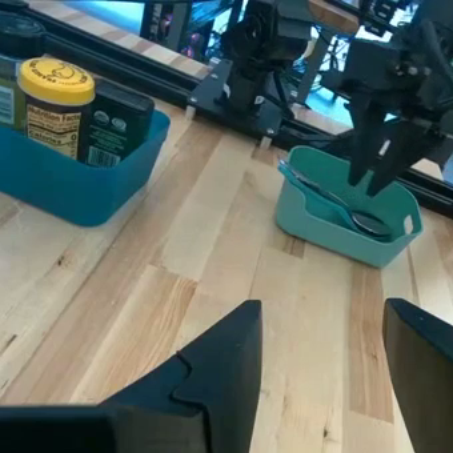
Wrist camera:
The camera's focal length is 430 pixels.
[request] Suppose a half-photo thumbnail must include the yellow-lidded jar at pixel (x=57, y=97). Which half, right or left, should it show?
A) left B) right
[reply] A
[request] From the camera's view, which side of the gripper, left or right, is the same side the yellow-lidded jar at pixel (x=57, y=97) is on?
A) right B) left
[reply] B
